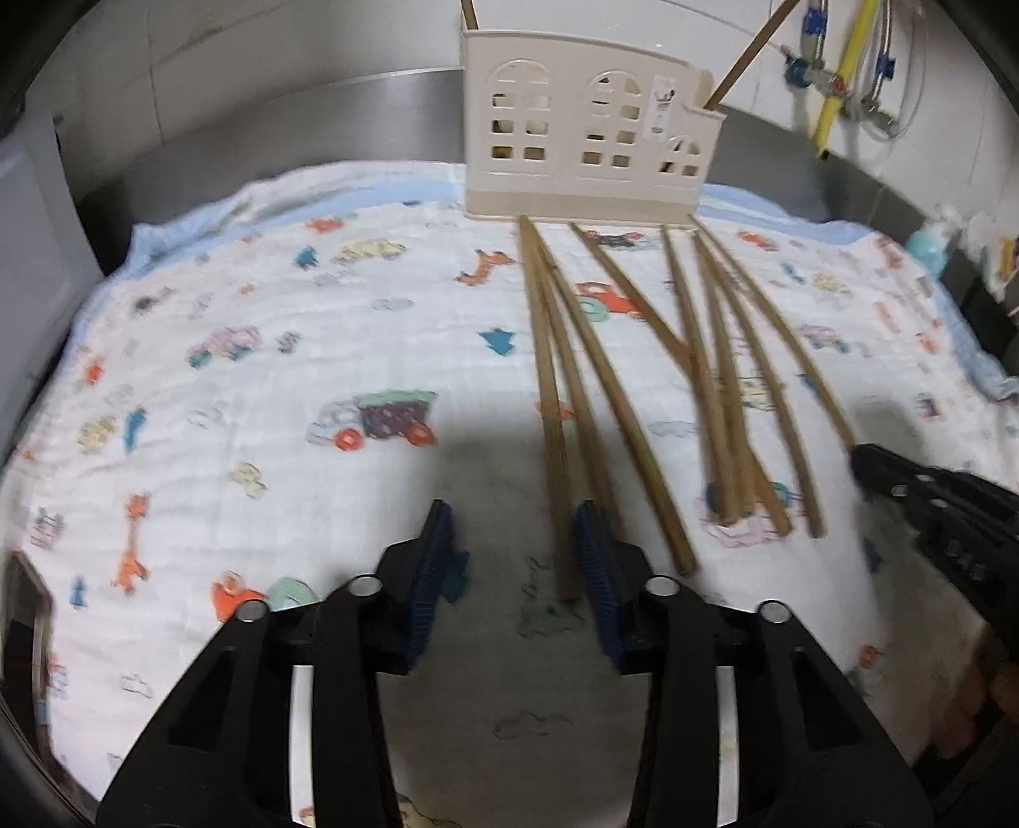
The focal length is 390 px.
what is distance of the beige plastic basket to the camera 20.6 cm
